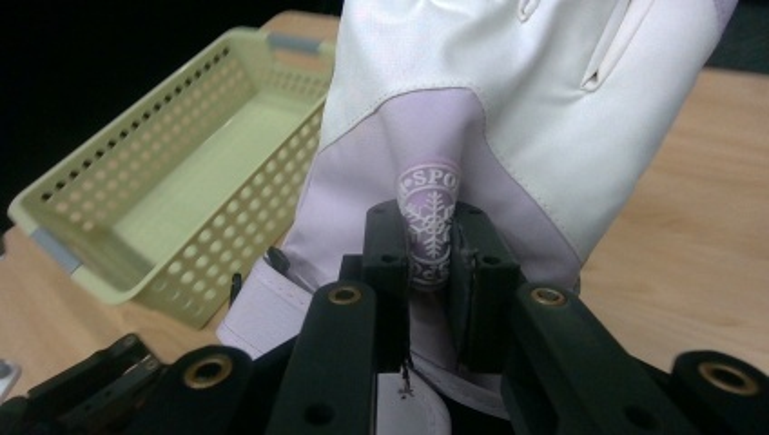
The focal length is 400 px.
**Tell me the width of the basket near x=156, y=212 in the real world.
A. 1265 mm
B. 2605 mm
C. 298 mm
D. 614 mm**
C. 298 mm

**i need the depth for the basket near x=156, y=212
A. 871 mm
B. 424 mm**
B. 424 mm

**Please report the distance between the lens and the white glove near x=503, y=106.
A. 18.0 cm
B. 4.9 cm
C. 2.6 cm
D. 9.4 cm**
D. 9.4 cm

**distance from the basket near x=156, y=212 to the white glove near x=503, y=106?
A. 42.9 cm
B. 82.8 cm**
A. 42.9 cm

